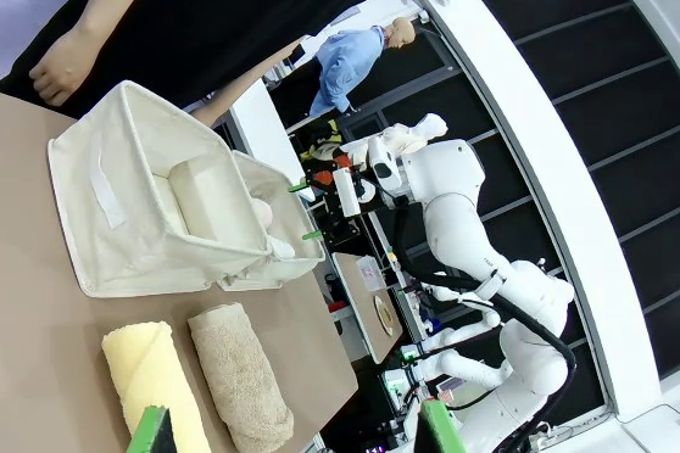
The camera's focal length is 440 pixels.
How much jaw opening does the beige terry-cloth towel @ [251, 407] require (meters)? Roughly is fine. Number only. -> 0.09
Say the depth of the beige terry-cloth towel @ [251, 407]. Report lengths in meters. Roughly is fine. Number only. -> 0.56
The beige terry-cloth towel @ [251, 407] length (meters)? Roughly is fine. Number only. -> 0.20
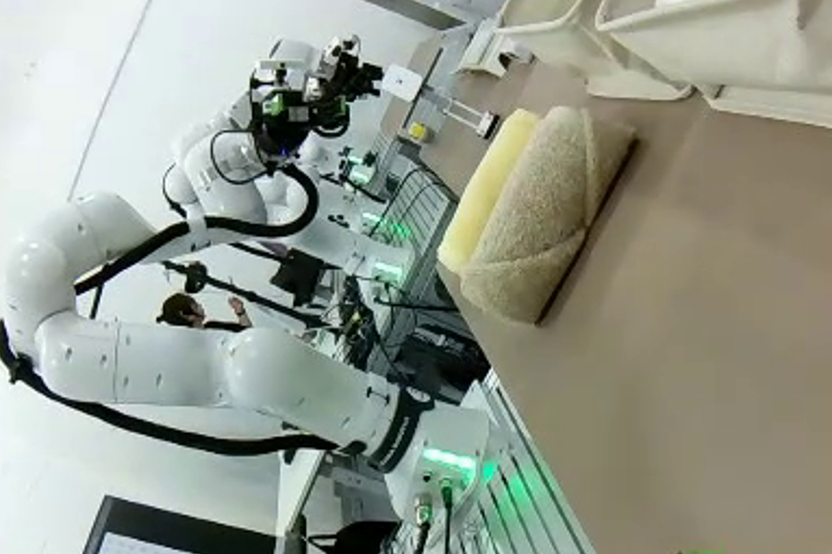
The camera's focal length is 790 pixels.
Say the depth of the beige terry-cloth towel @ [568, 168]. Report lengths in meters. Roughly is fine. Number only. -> 0.70
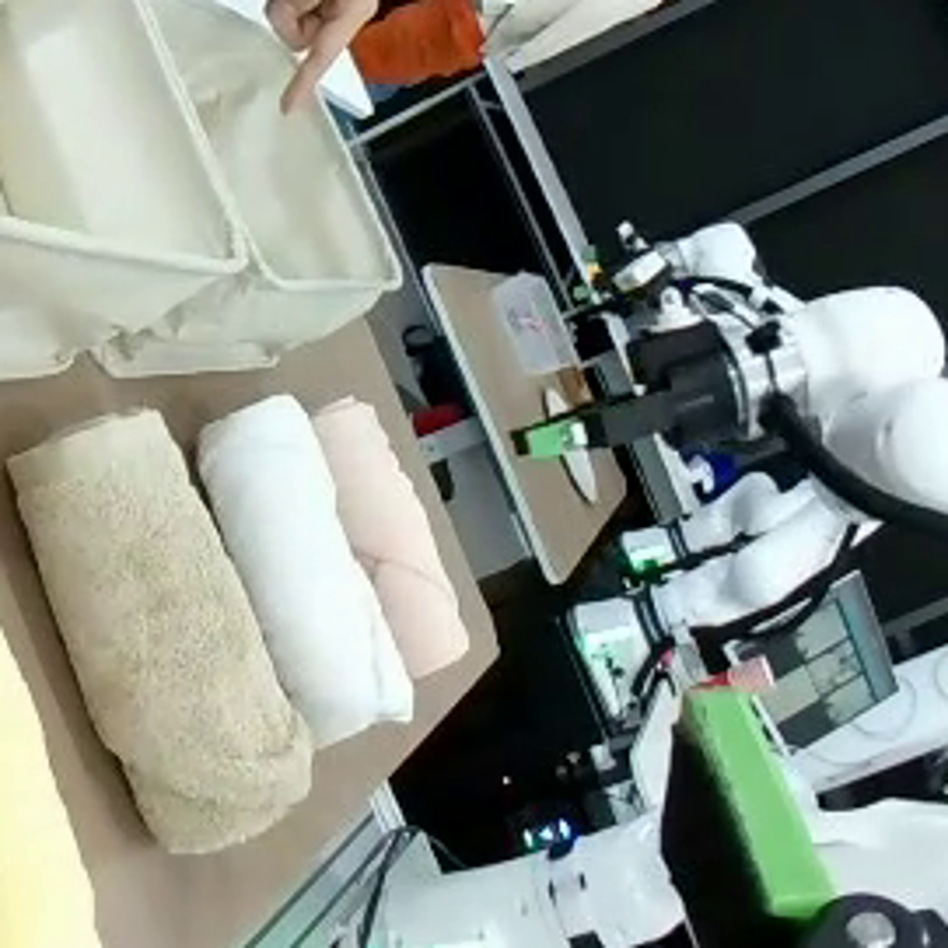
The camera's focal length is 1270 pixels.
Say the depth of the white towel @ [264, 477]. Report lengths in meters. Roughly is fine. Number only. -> 0.78
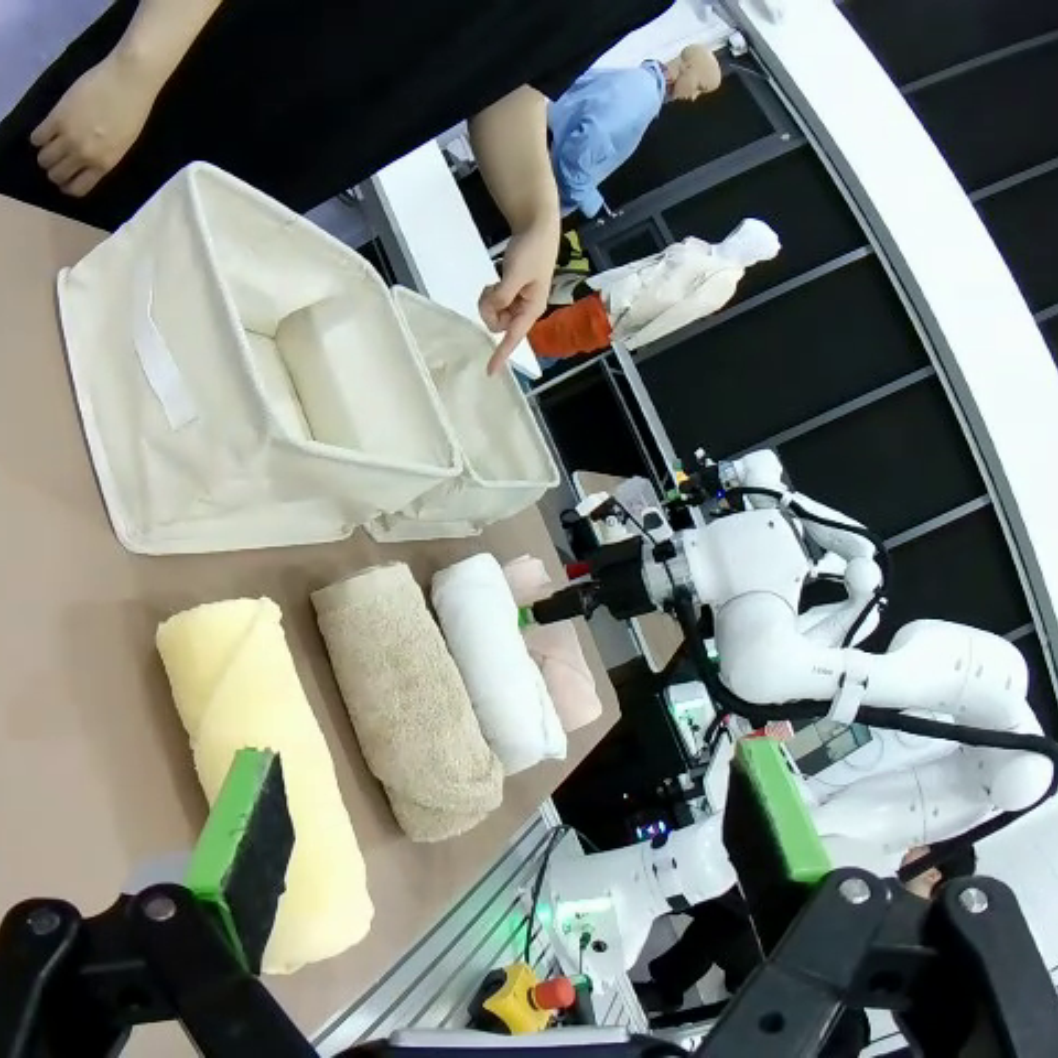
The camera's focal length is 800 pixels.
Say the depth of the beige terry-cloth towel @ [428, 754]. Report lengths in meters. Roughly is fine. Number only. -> 0.56
